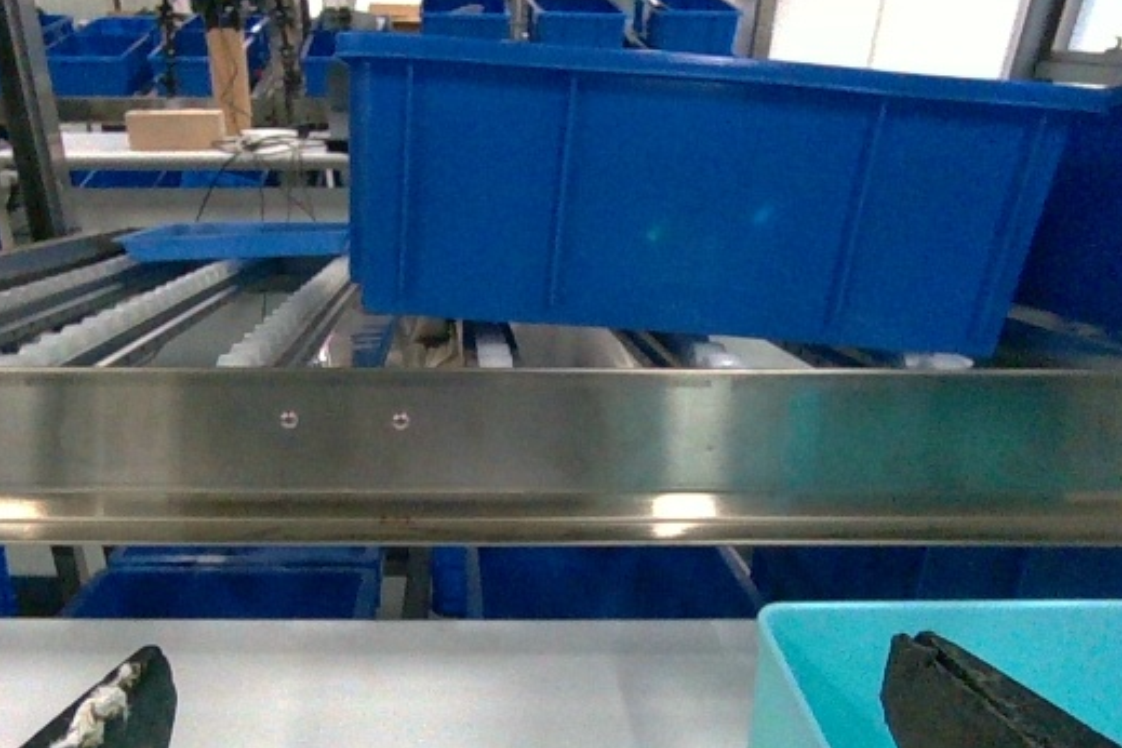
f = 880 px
### Width across the dark blue bin located at (796, 206), please. [centimetres] Return JSON.
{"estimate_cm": 17.0}

### longest dimension the dark blue bin located at (796, 206)
[centimetres] Return JSON.
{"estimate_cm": 44.5}

### What's the camera depth reading for the dark blue bin located at (796, 206)? [centimetres] Return JSON.
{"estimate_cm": 56.0}

